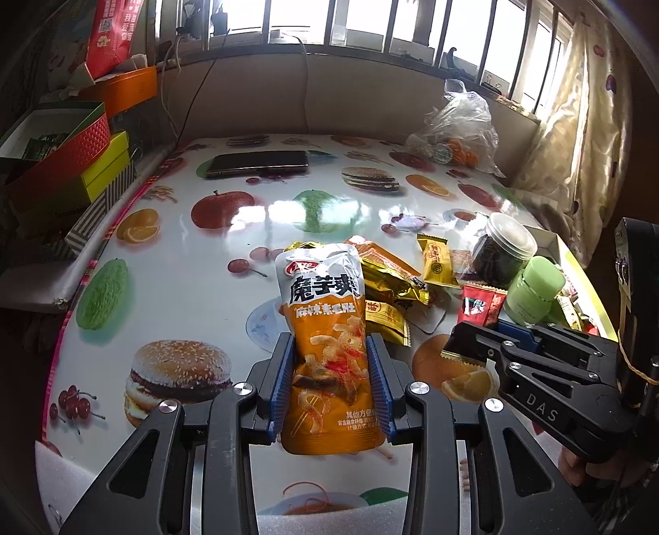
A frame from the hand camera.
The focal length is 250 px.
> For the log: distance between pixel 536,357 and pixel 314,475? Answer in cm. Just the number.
15.0
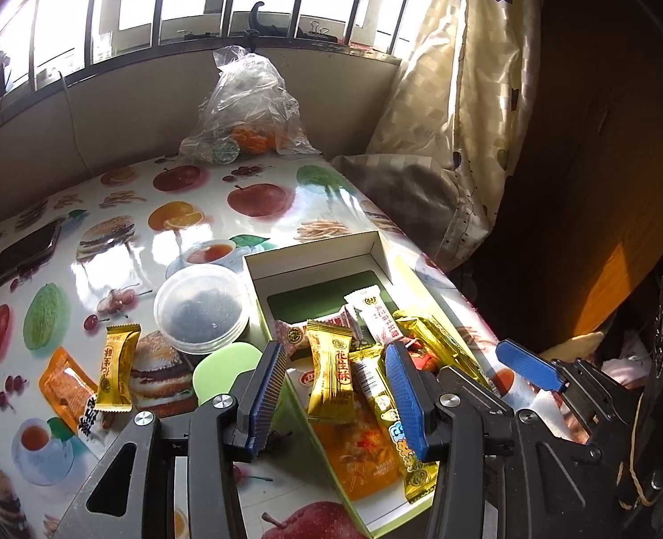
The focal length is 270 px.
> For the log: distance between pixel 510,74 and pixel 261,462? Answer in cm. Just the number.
74.8
